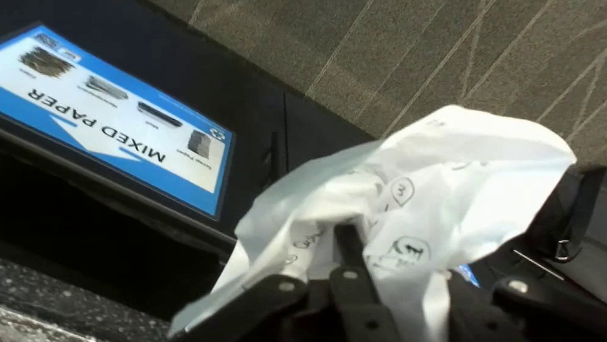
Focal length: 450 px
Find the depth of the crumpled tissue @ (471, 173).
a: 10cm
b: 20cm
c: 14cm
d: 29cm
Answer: c: 14cm
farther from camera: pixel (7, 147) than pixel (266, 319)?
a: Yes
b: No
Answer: a: Yes
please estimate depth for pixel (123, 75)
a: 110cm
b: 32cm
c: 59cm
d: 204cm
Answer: c: 59cm
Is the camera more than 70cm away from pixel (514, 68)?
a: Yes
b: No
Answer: a: Yes
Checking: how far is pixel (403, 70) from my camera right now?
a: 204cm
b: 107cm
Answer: b: 107cm
